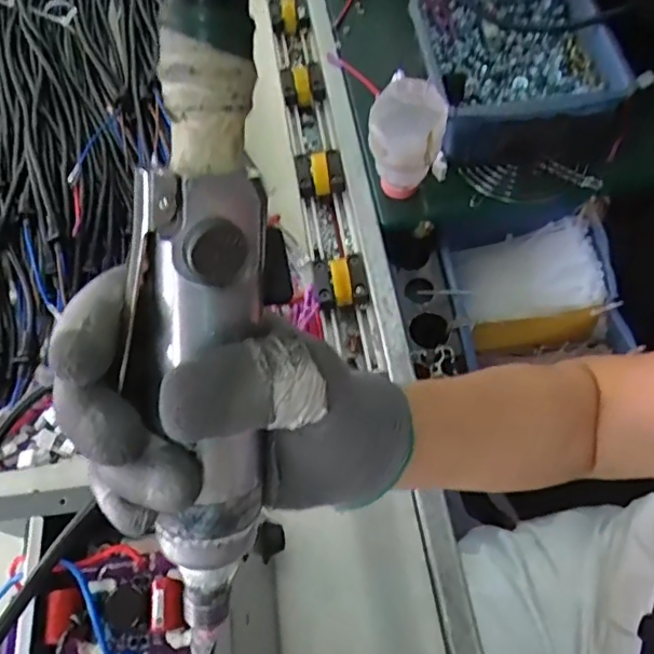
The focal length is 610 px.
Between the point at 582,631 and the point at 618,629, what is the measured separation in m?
0.033

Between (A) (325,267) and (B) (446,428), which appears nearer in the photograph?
(B) (446,428)

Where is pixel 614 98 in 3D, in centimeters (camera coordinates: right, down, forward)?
(26.6, -21.1, 56.6)

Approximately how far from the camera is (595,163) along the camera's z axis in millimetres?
657

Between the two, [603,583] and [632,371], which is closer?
[632,371]

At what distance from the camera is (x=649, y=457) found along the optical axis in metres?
0.346

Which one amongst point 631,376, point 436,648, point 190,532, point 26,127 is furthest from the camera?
point 26,127

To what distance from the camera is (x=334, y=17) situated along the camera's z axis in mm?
774

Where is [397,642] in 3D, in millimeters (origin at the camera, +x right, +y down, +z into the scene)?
(51, 228, 443)

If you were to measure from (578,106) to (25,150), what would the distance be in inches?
25.02

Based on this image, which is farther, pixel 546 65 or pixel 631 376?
pixel 546 65

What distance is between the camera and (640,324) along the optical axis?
1.036 m

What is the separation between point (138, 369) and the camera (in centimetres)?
21.1

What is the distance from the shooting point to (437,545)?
0.464 m

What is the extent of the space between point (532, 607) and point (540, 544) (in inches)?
2.31

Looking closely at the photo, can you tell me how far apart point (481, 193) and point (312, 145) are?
0.748 feet

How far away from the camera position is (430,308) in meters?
0.602

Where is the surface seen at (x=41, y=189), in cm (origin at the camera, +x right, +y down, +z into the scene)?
(-33.3, -16.0, 71.4)

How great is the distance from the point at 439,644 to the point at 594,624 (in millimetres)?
145

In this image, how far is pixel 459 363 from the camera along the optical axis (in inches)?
22.49

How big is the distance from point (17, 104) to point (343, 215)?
0.487 meters

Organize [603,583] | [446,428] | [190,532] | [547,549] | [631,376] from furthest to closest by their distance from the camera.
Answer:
[547,549] → [603,583] → [631,376] → [446,428] → [190,532]

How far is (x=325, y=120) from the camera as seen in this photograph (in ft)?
2.425
